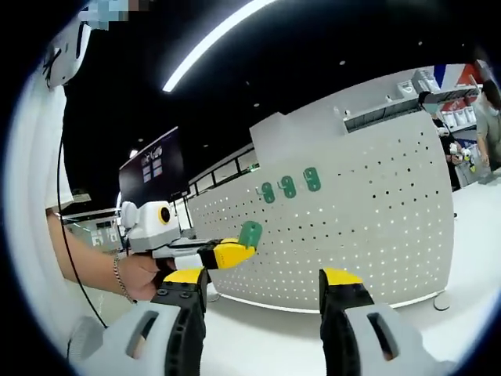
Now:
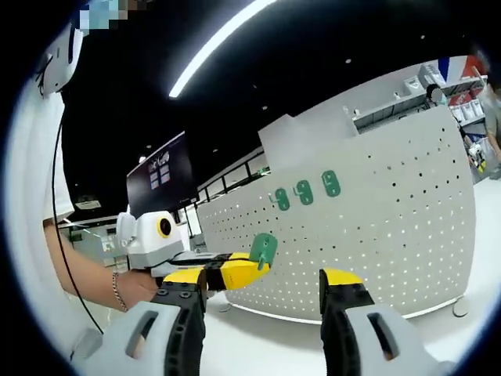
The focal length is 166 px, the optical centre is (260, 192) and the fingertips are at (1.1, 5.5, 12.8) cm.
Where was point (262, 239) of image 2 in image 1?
[249, 226]
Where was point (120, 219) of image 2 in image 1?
[125, 207]
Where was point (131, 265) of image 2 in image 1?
[131, 250]
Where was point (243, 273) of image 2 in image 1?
[233, 254]
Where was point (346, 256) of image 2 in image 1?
[326, 246]
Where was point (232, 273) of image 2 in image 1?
[224, 254]
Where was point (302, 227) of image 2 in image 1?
[286, 218]
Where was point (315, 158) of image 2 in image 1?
[301, 155]
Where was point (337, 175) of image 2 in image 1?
[318, 171]
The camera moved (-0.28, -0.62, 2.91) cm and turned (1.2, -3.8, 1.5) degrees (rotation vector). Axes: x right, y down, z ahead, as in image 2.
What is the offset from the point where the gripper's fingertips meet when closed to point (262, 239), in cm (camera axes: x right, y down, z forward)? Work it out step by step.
Same point in image 1: (249, 226)
Lens distortion: small
Without the rotation = (249, 226) rotated by (-1.2, 3.8, -1.5) degrees = (261, 230)
Disparity in y = 230 - 239 = -9 px, too small to triangulate
Depth ~ 16.5 cm
Right of the camera = (x - centre x) * depth / focal length = (262 - 260) * 16.5 / 166 = 0.2 cm
Down from the camera = (y - centre y) * depth / focal length = (239 - 192) * 16.5 / 166 = 4.7 cm
Offset = (right, down, depth) - fingertips = (0.2, 4.7, 16.5) - (1.1, 5.5, 12.8) = (-0.9, -0.8, 3.7) cm
Would the fingertips close on that exact spot? no
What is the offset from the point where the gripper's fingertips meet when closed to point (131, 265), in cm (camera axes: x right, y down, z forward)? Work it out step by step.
Same point in image 1: (131, 250)
Lens distortion: too large to triangulate
Depth ~ 14.6 cm
Right of the camera ~ -16.3 cm
Down from the camera ~ 9.2 cm
Offset = (right, down, depth) - fingertips = (-16.3, 9.2, 14.6) - (1.1, 5.5, 12.8) = (-17.4, 3.7, 1.8) cm
Would the fingertips close on that exact spot? no
